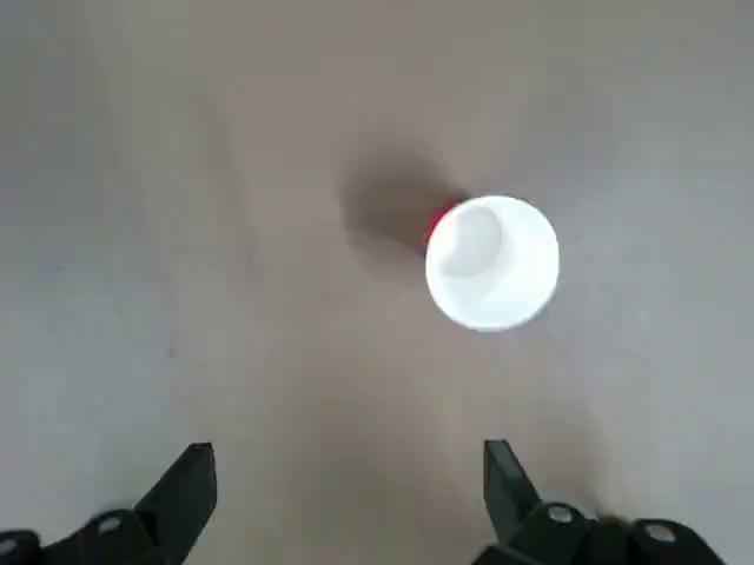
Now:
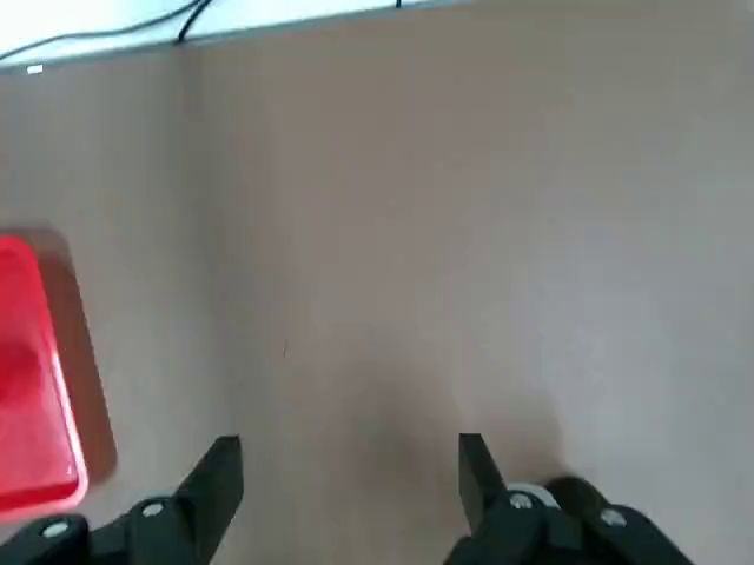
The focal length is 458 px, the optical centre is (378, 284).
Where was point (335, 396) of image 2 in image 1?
[250, 435]
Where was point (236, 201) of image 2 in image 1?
[44, 121]
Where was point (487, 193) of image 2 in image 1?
[499, 98]
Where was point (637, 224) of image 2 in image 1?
out of view
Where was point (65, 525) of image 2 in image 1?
on the gripper
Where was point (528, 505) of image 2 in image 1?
on the gripper
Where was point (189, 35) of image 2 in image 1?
out of view
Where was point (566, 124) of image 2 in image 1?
out of view
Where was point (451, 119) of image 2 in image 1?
out of view
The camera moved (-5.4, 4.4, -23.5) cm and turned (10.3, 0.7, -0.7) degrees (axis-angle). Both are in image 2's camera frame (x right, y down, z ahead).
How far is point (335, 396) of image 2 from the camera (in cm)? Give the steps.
Same point in image 1: (250, 435)
Lens distortion: small
Corrected for the turn = (250, 435) rotated by (-10.3, -0.7, 0.7) degrees = (231, 532)
Disparity in y = 532 − 396 = 136 px
Pixels from centre = 532 − 284 = 248 px
Depth = (focal length × move down − pixels from centre × move ahead) / disparity = (458 × 4.4 − 248 × (-23.5)) / 136 = (2015.2 − (-5828)) / 136 = 7843.2 / 136 = 57.7 cm
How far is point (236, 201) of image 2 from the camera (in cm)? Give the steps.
Same point in image 1: (44, 121)
Lens distortion: small
Corrected for the turn = (44, 121) rotated by (-10.3, -0.7, 0.7) degrees = (53, 204)
Disparity in x = 53 − 236 = -183 px
Pixels from centre = 53 − 378 = -325 px
Depth = (focal length × move right − pixels from centre × move ahead) / disparity = (458 × (-5.4) − (-325) × (-23.5)) / (-183) = (-2473.2 − 7637.5) / (-183) = -10110.7 / (-183) = 55.2 cm
